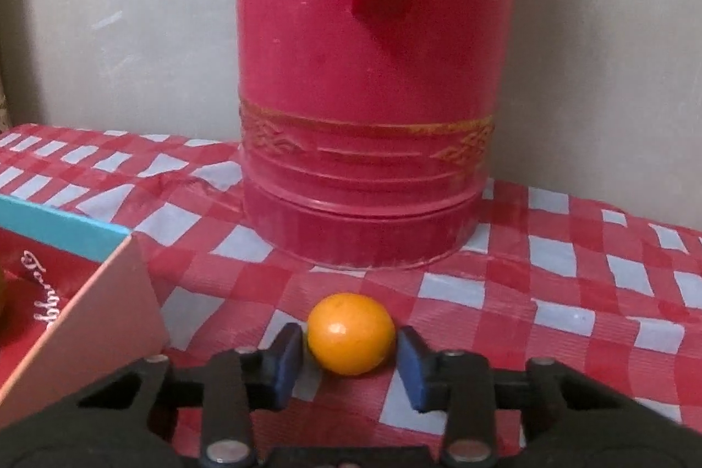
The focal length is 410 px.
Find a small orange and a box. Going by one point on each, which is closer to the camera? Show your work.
Small orange: pixel (350, 334), depth ~ 14.4 cm
Box: pixel (81, 314), depth ~ 10.5 cm
Compare the depths: 10.5 < 14.4
Closer to the camera: box
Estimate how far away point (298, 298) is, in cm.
17.6
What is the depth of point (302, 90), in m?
0.165
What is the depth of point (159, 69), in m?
0.355
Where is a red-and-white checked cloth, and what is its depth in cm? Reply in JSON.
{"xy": [686, 319], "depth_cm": 17.1}
